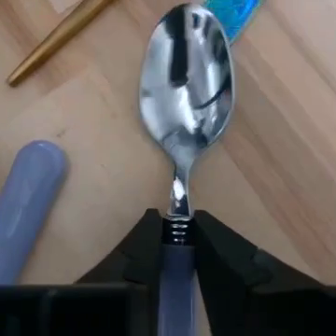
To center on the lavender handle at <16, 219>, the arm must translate left.
